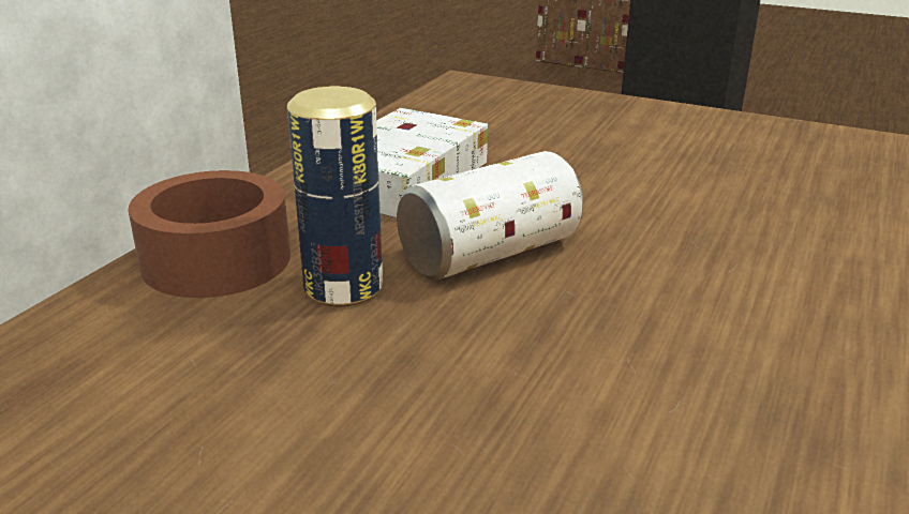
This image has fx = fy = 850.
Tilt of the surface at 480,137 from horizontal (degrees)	90°
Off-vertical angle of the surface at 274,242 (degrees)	0°
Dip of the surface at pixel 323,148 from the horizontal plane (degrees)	90°
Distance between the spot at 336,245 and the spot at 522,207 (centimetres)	13.2 centimeters
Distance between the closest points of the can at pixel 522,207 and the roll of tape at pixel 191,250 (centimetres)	7.8 centimeters
